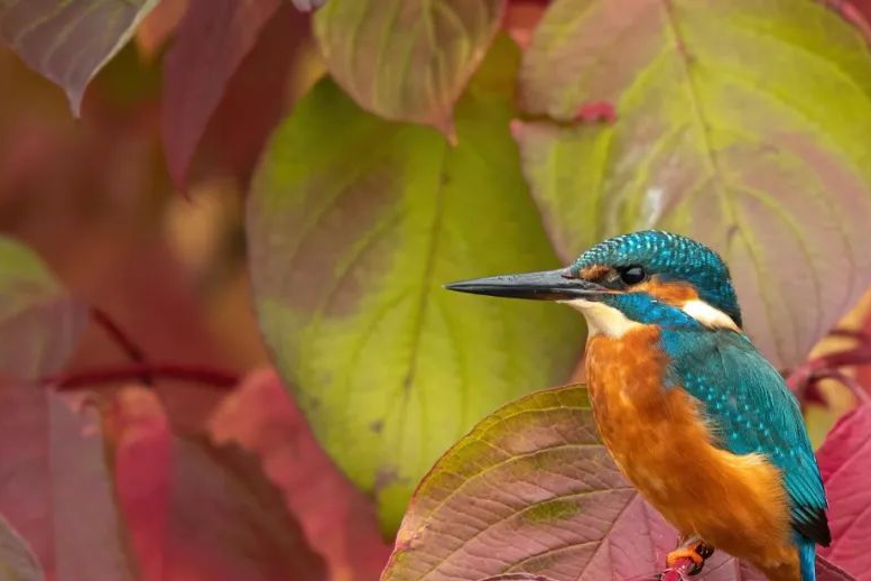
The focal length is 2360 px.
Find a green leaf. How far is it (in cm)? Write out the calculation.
Location: (390, 276)
Edges: (395, 123), (395, 527)
Size in the image = 527 - 123 = 404 px
Physical size ~ 10.7 cm
Depth = focal length * physical size / size in the image = 2360 * 10.7 / 404 = 62.5 cm
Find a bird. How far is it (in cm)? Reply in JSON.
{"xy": [693, 405], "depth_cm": 58.6}
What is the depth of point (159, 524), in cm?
64.9
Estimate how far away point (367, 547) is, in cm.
68.6
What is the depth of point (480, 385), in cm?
61.9
